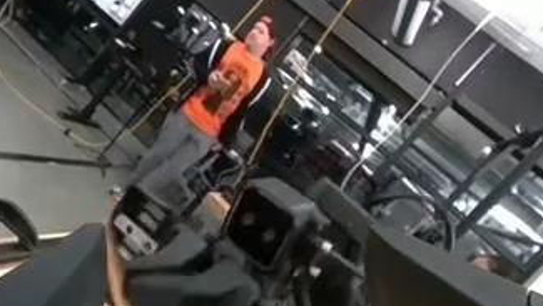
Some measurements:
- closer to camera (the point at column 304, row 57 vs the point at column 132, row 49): the point at column 132, row 49
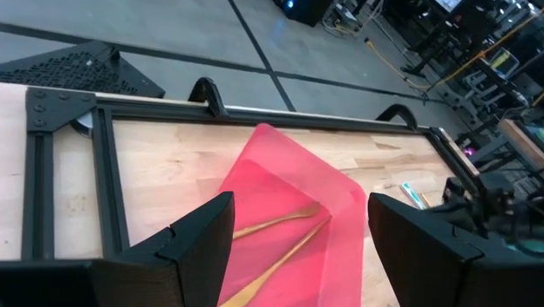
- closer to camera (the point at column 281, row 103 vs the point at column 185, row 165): the point at column 185, row 165
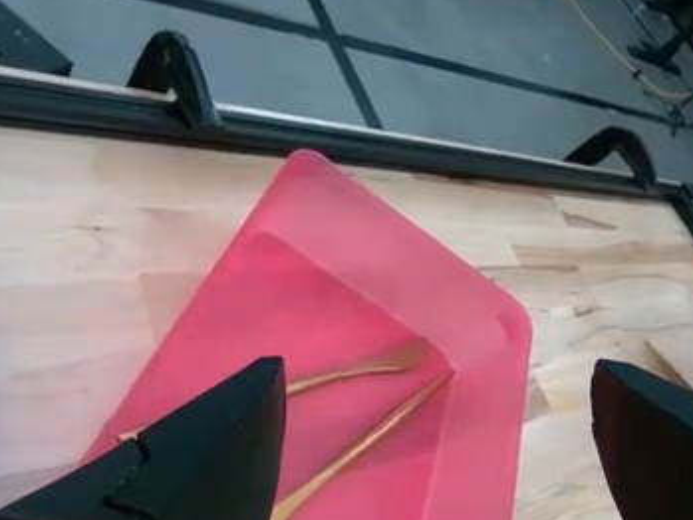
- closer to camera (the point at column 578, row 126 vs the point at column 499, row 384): the point at column 499, row 384
